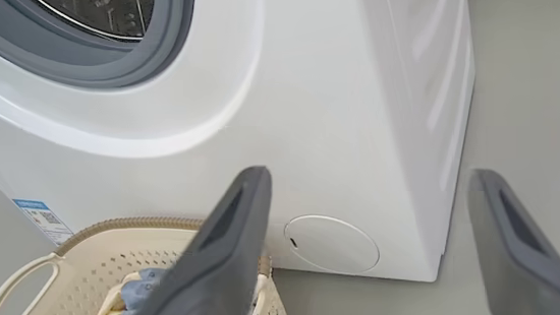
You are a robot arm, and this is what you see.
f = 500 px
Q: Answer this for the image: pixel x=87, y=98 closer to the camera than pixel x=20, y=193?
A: yes
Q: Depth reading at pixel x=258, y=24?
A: about 36.4cm
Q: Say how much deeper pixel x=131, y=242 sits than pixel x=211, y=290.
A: about 54.5cm
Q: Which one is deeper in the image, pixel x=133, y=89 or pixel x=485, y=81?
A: pixel x=485, y=81
